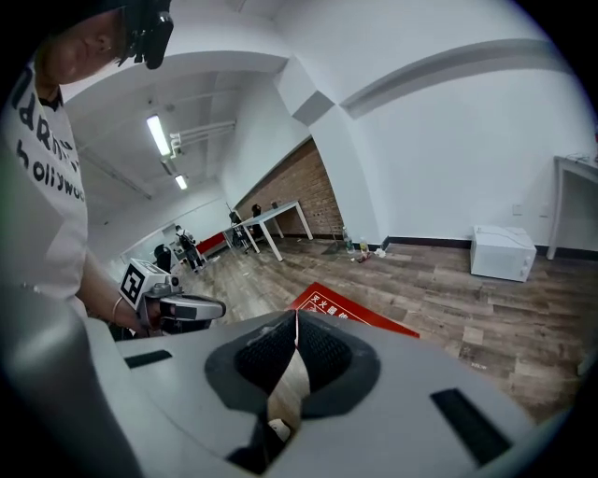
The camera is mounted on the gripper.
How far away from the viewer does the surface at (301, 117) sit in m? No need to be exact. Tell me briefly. 1.11 m from the camera.
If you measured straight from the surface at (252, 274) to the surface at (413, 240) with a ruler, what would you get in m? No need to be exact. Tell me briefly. About 2.13 m.
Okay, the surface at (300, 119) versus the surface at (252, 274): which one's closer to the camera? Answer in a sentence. It looks like the surface at (300, 119) is nearer.
